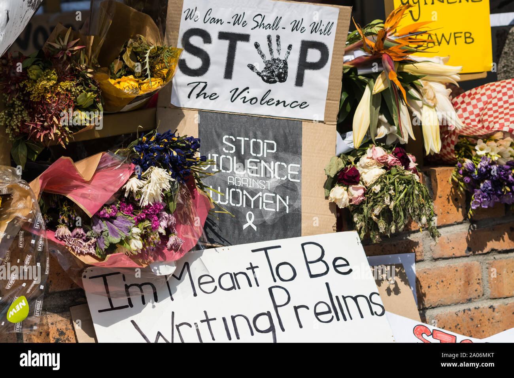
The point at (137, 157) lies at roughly one hundred twelve centimetres from the camera.
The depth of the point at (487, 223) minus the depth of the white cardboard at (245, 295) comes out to twenty centimetres.
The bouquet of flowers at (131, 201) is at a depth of one hundred eleven centimetres.
